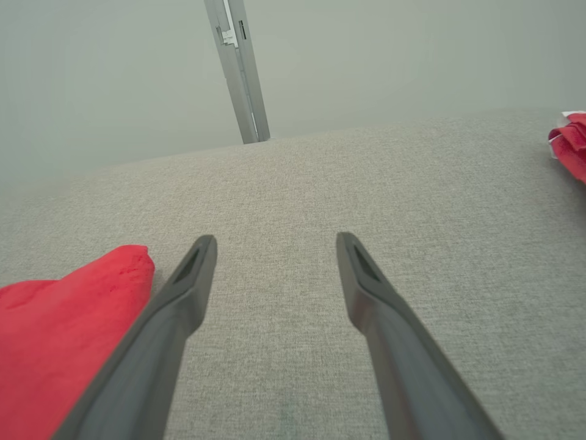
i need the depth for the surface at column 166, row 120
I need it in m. Somewhere near 0.748 m.
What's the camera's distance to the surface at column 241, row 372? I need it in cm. The camera is 17.5 cm from the surface at column 241, row 372.
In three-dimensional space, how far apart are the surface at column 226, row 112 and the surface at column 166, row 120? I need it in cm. Looks like 16.3 cm.
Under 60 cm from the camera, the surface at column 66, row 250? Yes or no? Yes.
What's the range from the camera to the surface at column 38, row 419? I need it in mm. I'd estimate 137 mm.
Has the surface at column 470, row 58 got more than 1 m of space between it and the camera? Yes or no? No.
